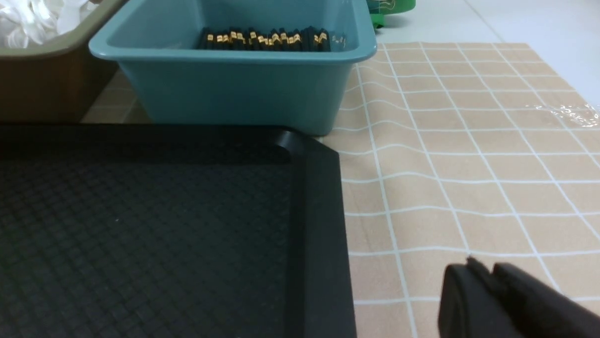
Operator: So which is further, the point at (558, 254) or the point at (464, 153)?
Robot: The point at (464, 153).
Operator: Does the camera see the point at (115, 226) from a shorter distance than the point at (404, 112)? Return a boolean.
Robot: True
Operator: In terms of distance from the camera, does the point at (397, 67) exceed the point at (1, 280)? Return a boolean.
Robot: True
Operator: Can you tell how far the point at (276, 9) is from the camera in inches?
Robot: Around 23.6 in.
